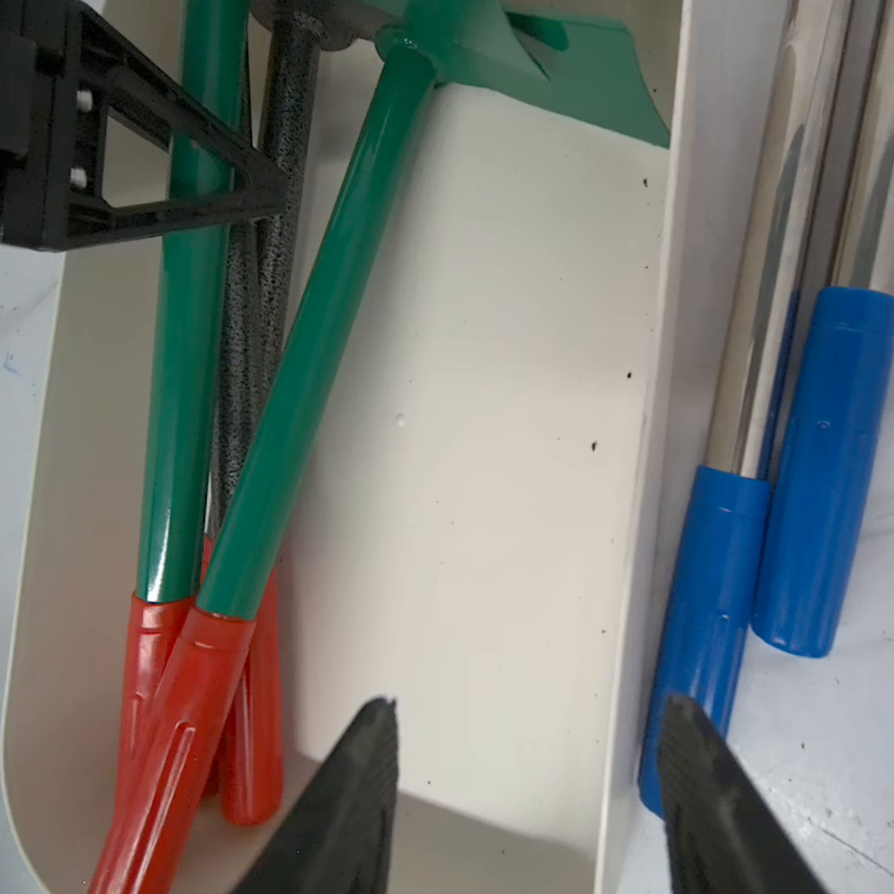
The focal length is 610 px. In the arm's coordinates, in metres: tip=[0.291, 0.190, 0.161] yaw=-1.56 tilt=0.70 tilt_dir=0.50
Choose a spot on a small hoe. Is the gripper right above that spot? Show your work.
Small hoe: at (189, 333)
Where the gripper would land: (670, 592)
Offset right in the image ≈ -0.178 m
Offset up in the image ≈ 0.090 m
Image right, in the arm's axes = (cos(yaw), sin(yaw)) = (cos(-1.56), sin(-1.56)) = (0.011, -1.000)
Image up, in the arm's axes = (-sin(yaw), cos(yaw)) = (1.000, 0.011)
Move = offset right × image right + offset up × image up = -0.178 × (0.011, -1.000) + 0.090 × (1.000, 0.011) = (0.088, 0.179) m
Goal = tip + move = (0.291, 0.190) + (0.088, 0.179) = (0.379, 0.369) m
Distance to move = √(0.088² + 0.179²) = 0.199 m
Lined up (within 0.02 m)? 0.199 ≥ 0.02, so no
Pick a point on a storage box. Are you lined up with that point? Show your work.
Storage box: at (486, 453)
Where the gripper would land: (670, 592)
Offset right in the image ≈ -0.077 m
Offset up in the image ≈ 0.047 m
Image right, in the arm's axes = (cos(yaw), sin(yaw)) = (cos(-1.56), sin(-1.56)) = (0.011, -1.000)
Image up, in the arm's axes = (-sin(yaw), cos(yaw)) = (1.000, 0.011)
Move = offset right × image right + offset up × image up = -0.077 × (0.011, -1.000) + 0.047 × (1.000, 0.011) = (0.046, 0.078) m
Goal = tip + move = (0.291, 0.190) + (0.046, 0.078) = (0.337, 0.268) m
Distance to move = √(0.046² + 0.078²) = 0.091 m
Lined up (within 0.02 m)? 0.091 ≥ 0.02, so no
